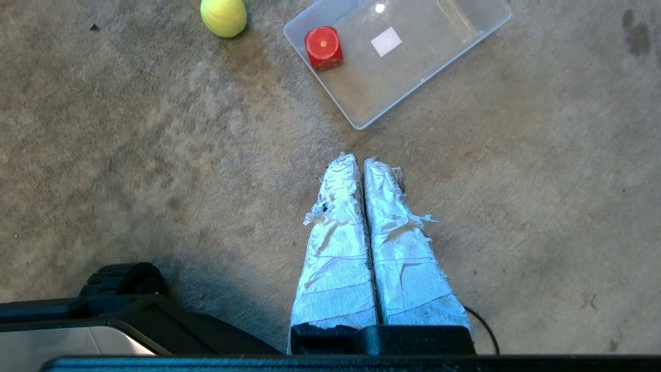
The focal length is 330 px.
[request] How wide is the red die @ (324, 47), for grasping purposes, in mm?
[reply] About 49 millimetres.
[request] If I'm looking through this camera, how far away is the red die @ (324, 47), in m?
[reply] About 0.480 metres.
